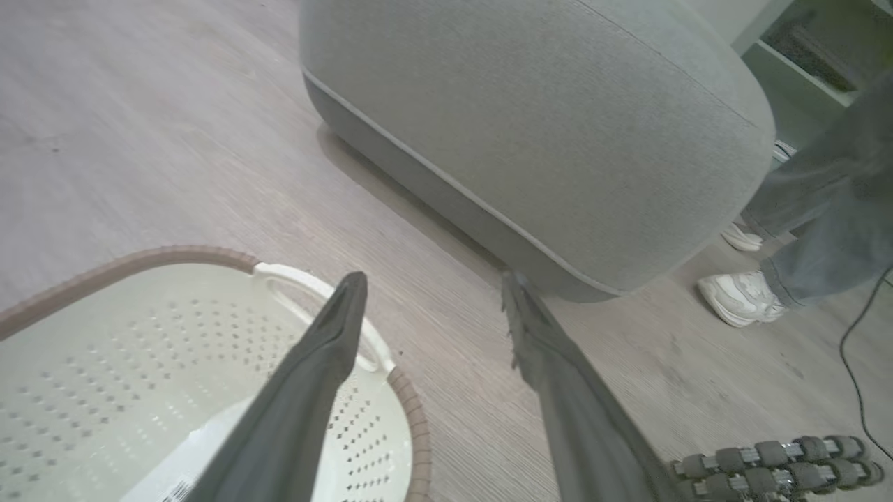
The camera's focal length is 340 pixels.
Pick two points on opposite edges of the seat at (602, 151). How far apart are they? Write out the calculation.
Physical span ≈ 48.7 cm
Opposite edges: (357, 151), (771, 151)
Span in pixels = 771 - 357 = 414 px
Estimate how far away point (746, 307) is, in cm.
67.9
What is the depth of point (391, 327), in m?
0.409
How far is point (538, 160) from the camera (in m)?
0.372
